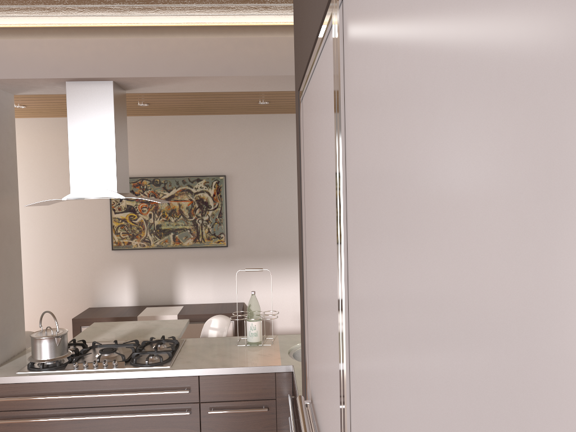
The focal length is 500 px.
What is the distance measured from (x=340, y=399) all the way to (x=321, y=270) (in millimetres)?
274

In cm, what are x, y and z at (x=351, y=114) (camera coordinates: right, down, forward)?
(7, -11, 54)

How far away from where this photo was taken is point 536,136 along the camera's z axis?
0.18 meters

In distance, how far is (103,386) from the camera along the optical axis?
2578 mm

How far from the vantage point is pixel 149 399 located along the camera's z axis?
8.50 ft

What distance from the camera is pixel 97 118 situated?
2.67 m

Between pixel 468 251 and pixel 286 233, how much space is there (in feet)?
17.7

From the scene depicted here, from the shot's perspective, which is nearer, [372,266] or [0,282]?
[372,266]

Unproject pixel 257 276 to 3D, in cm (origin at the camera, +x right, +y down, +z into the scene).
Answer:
(-35, 68, 562)

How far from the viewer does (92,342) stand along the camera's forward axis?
9.81ft

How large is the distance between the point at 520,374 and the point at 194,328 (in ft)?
16.7

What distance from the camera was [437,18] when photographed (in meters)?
0.27

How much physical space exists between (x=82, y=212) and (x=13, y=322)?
2.78 metres

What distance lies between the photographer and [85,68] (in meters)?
2.58

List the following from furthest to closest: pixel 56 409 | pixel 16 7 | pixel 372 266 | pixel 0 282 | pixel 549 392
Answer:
1. pixel 0 282
2. pixel 56 409
3. pixel 16 7
4. pixel 372 266
5. pixel 549 392

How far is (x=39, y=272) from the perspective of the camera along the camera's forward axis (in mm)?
5502

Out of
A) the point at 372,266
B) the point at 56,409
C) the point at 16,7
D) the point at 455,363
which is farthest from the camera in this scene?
the point at 56,409

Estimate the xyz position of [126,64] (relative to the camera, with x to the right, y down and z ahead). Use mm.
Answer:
(-840, -784, 2591)

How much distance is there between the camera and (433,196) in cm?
29

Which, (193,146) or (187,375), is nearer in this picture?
(187,375)

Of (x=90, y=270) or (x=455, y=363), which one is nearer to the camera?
(x=455, y=363)

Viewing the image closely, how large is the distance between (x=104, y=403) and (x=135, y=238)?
3.12m

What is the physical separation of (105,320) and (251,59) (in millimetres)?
3463
